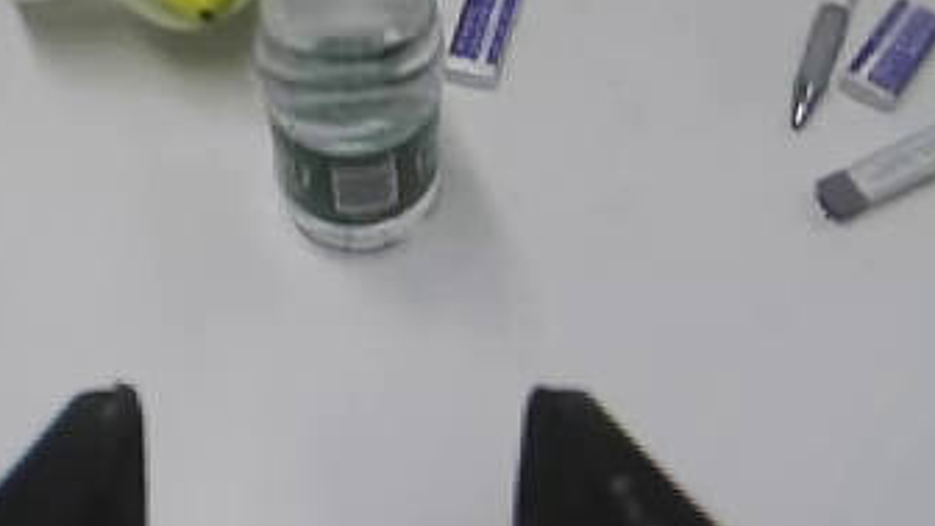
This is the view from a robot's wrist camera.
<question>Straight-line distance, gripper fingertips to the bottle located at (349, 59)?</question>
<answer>273 mm.</answer>
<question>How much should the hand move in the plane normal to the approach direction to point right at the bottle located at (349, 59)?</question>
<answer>Right: 11 mm / down: 52 mm.</answer>
